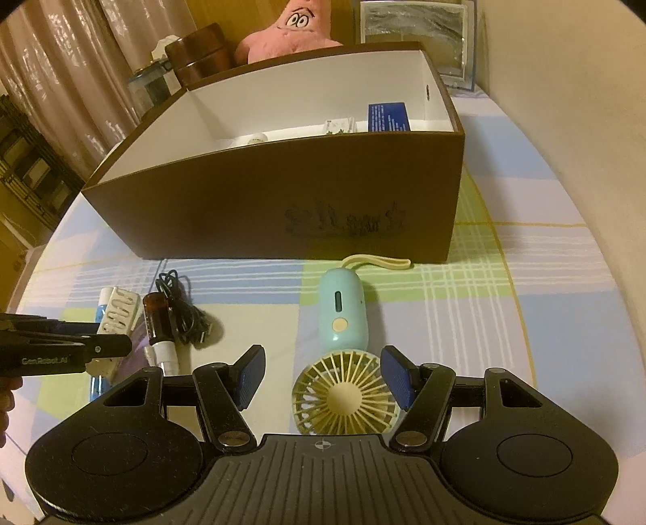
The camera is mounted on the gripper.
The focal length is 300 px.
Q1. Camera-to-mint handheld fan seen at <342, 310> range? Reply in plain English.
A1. From the lens, the mint handheld fan seen at <342, 310> is about 0.193 metres away.

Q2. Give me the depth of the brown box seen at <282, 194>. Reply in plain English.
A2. In camera coordinates, the brown box seen at <282, 194> has a depth of 0.202 metres.

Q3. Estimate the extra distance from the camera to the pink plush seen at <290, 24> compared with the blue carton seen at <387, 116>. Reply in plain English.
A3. The depth of the pink plush seen at <290, 24> minus the depth of the blue carton seen at <387, 116> comes out to 0.105 metres.

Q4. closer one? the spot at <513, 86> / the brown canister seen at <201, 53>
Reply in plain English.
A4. Looking at the spot at <513, 86> and the brown canister seen at <201, 53>, what sits nearer the lens is the spot at <513, 86>.

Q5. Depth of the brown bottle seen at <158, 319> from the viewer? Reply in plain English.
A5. From the viewpoint of this photo, the brown bottle seen at <158, 319> is 0.230 metres away.

